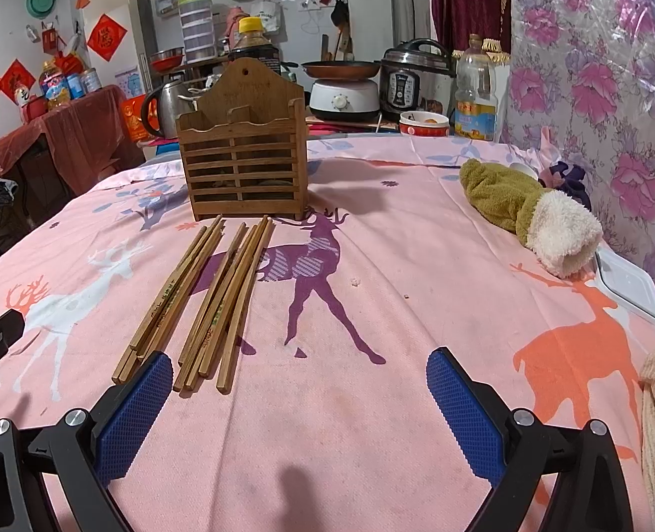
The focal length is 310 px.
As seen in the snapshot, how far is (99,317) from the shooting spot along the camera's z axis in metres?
0.217

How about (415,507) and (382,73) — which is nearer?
(415,507)

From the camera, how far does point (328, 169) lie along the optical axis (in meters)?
0.485

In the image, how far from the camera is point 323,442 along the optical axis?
0.471 feet

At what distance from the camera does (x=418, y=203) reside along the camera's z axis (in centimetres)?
37.2

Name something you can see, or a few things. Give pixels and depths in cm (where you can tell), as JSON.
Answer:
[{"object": "holder", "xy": [245, 164], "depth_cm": 32.7}, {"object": "bowl", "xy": [423, 122], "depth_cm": 61.3}, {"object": "white lid", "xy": [630, 289]}]

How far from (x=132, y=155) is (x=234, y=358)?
7.801 feet

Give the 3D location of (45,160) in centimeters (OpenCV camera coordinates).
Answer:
(-158.9, -61.0, 112.3)

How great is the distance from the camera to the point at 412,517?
10.6 cm

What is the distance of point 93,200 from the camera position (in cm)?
48.8

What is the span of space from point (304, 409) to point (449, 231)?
0.791 feet

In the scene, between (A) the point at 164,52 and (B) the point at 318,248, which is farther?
(A) the point at 164,52

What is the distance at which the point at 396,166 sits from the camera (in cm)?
49.5

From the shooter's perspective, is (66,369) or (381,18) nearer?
(66,369)

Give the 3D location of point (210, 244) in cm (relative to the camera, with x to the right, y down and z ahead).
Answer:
(-12.1, -2.2, 30.5)

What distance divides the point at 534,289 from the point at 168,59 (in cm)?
235.8

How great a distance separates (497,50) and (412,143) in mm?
344

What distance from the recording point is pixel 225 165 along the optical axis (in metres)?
0.328
